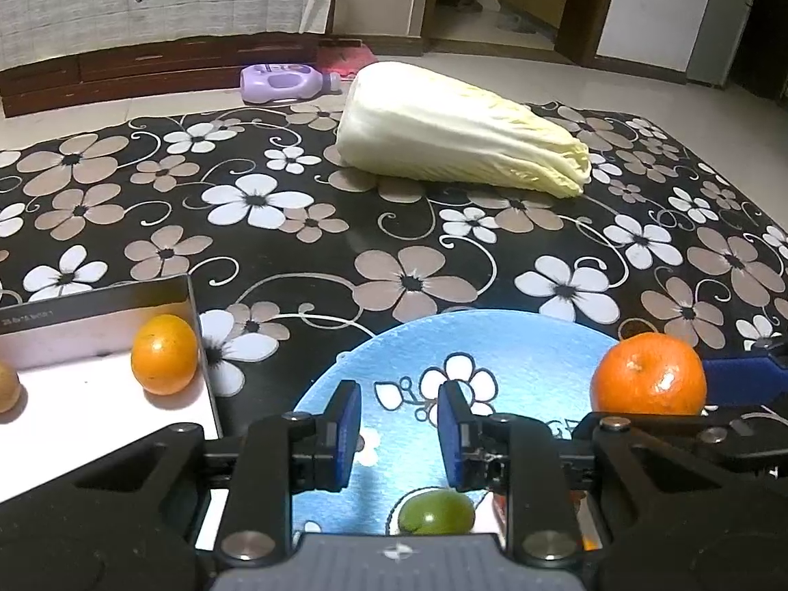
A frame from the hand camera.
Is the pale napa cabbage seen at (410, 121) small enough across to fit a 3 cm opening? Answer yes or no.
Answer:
No.
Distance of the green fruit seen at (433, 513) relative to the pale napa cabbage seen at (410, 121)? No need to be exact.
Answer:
A straight line from the pale napa cabbage seen at (410, 121) to the green fruit seen at (433, 513) would be 26 cm long.
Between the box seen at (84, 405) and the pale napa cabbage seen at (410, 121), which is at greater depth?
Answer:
Given the box seen at (84, 405) and the pale napa cabbage seen at (410, 121), the farther one from the lens is the pale napa cabbage.
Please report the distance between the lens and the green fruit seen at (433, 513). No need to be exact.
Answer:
The estimated depth of the green fruit seen at (433, 513) from the camera is 17 cm.
